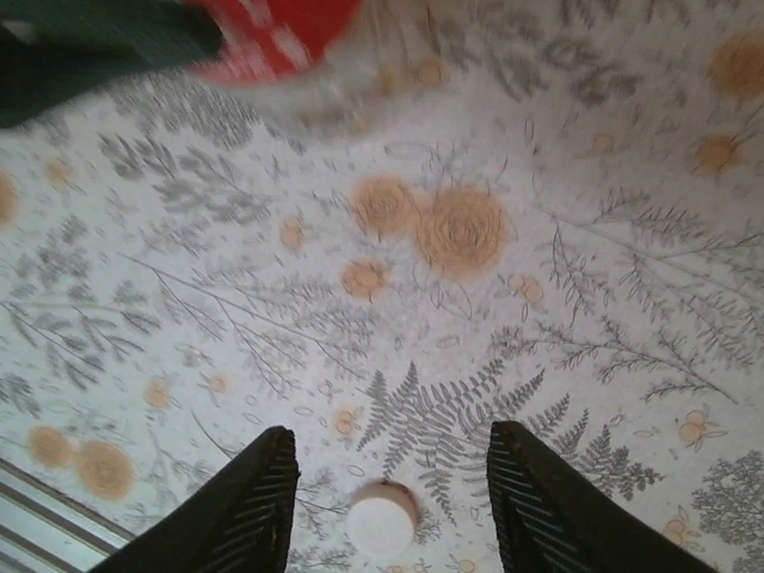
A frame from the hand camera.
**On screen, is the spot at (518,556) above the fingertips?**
no

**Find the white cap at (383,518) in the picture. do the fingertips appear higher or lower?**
higher

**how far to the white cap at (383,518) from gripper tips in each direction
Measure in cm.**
left by 0.2; down by 16.2; forward by 10.5

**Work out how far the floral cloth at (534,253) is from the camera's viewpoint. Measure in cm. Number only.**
22.9

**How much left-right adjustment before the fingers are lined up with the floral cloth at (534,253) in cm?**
right by 7.2

